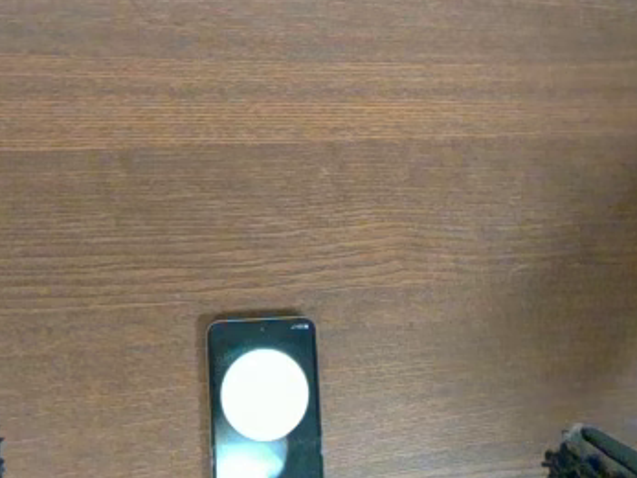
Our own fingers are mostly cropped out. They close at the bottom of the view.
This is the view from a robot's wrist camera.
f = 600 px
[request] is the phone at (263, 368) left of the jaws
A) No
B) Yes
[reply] B) Yes
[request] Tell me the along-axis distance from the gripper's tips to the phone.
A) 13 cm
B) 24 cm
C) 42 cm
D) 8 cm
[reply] B) 24 cm
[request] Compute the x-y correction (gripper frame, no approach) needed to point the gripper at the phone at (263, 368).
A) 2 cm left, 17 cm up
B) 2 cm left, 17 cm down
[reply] B) 2 cm left, 17 cm down
